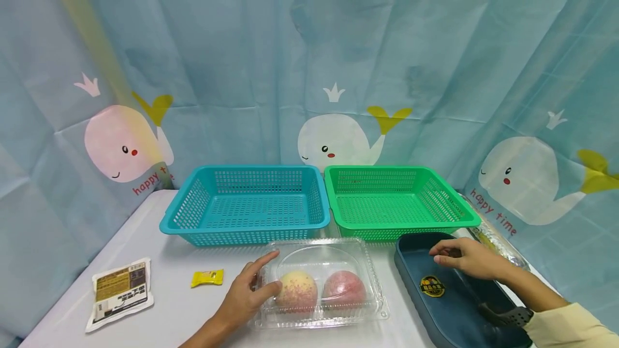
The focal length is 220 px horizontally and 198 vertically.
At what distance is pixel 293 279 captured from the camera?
39.8 centimetres

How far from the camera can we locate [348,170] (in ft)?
2.254

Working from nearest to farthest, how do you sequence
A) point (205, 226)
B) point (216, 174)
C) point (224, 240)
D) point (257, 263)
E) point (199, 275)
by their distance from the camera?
point (257, 263), point (199, 275), point (224, 240), point (205, 226), point (216, 174)

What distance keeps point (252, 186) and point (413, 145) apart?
1.668 feet

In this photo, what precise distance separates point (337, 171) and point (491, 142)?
468 mm

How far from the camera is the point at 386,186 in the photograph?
748 millimetres

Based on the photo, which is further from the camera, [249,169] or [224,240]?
[249,169]

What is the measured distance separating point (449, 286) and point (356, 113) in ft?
1.628

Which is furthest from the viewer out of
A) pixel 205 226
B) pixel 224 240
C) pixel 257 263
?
pixel 205 226

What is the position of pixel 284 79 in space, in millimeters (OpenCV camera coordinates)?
(-74, -247, 527)

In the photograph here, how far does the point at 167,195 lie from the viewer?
66.9 centimetres

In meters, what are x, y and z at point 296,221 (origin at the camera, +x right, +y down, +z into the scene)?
(-0.054, 0.143, 0.614)

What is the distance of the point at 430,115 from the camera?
0.614 m

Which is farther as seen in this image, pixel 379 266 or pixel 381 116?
pixel 381 116

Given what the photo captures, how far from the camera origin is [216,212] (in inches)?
24.47

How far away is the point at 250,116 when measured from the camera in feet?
1.916

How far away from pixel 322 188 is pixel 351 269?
0.221 m

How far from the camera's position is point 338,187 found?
0.718 meters

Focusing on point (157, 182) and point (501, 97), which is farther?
point (157, 182)

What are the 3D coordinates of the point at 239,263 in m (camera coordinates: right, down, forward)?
(-0.171, 0.224, 0.505)

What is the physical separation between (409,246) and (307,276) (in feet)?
1.233

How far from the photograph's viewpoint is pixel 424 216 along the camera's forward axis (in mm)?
658

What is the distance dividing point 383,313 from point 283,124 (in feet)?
1.643
